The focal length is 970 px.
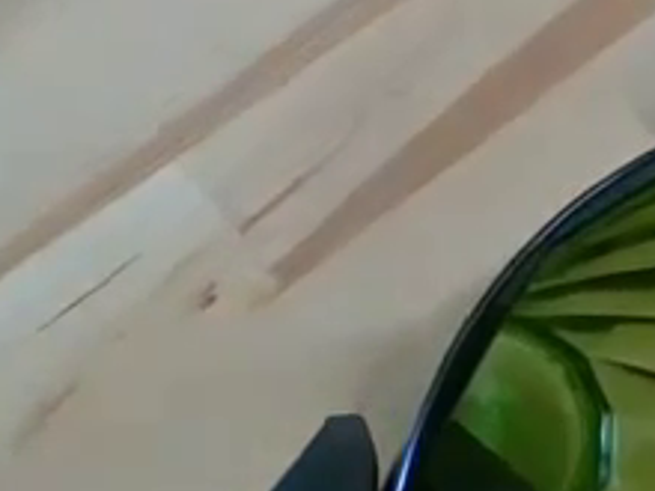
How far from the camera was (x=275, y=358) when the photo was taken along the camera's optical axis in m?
0.241

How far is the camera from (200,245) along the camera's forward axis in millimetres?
244

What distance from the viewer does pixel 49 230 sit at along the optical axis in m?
0.238

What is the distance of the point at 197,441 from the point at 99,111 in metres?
0.088

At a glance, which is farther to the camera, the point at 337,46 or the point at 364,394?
the point at 337,46

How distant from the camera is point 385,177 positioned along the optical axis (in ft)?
0.847

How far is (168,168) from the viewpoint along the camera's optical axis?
24.8 centimetres

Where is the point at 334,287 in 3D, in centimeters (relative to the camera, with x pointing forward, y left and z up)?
(24.8, -0.2, -1.1)

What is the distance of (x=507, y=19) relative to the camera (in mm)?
276

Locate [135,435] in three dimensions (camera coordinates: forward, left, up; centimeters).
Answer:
(23.0, 4.6, -4.6)

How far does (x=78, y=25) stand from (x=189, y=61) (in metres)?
0.030

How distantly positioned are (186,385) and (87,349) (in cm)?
2.5

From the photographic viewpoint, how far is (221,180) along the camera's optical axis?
0.249 metres

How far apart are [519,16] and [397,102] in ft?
0.151

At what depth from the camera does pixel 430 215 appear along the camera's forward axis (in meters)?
0.258

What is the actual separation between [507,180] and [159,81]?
0.097m

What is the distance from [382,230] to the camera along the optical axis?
0.835 feet

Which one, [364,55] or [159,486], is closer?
[159,486]

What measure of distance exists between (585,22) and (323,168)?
9.0cm

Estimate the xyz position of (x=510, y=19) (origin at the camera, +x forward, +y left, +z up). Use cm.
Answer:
(27.7, -5.1, 6.4)
